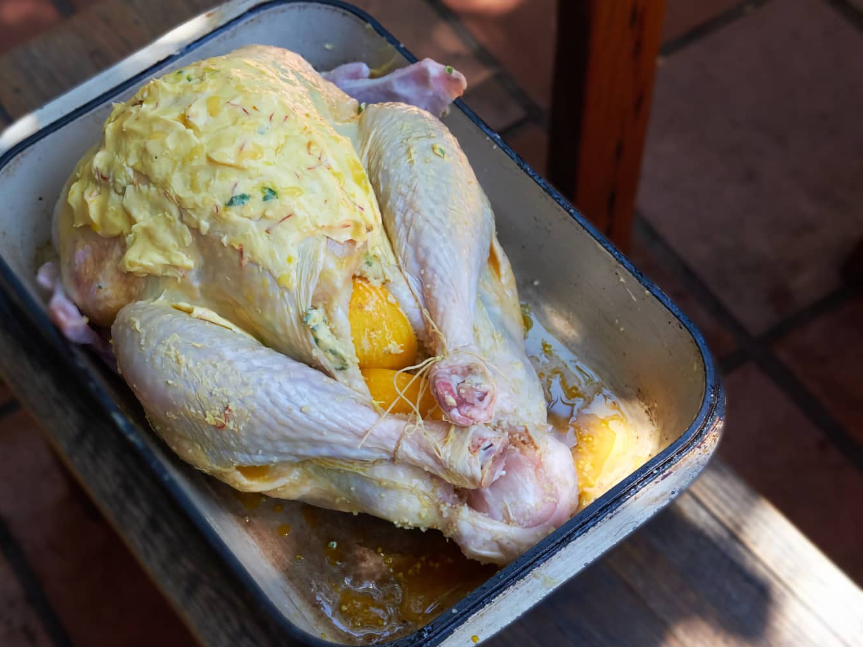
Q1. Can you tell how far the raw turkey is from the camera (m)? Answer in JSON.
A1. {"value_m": 0.707}

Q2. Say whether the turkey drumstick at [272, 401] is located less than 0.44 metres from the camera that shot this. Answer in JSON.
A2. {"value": false}

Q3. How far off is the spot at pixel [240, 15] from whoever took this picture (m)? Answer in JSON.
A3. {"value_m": 0.826}

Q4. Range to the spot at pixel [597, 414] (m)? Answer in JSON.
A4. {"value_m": 0.758}

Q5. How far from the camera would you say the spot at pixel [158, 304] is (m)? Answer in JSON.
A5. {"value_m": 0.715}

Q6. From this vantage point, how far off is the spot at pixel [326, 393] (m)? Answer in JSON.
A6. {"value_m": 0.683}

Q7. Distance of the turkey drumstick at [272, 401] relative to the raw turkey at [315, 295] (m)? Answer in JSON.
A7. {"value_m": 0.065}

